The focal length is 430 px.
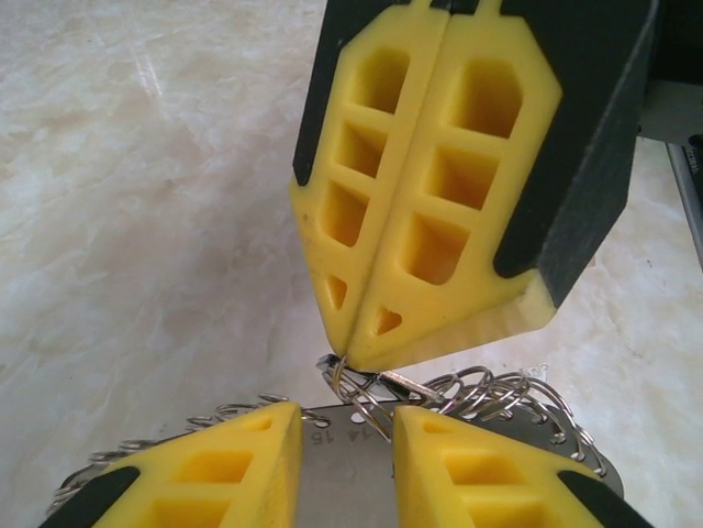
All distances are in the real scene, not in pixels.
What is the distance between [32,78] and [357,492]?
1.474 feet

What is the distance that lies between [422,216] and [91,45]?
1.645 feet

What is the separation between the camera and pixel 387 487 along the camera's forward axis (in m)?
0.19

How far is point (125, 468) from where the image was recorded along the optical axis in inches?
2.56

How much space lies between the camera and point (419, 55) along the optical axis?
0.07 m

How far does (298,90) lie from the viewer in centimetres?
38.7

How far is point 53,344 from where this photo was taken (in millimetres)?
232

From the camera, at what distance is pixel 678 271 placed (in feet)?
0.88

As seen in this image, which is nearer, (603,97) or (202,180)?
(603,97)

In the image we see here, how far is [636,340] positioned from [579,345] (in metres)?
0.03

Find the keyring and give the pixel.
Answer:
(484, 392)

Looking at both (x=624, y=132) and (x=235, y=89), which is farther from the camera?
(x=235, y=89)

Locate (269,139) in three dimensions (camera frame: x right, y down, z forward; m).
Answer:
(-0.059, -0.102, 0.344)

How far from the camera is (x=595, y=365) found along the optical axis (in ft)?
0.75

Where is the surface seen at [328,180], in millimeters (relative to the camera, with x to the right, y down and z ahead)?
(-3, -16, 81)

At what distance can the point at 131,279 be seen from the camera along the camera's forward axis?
259mm

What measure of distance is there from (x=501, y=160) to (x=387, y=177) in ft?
0.06
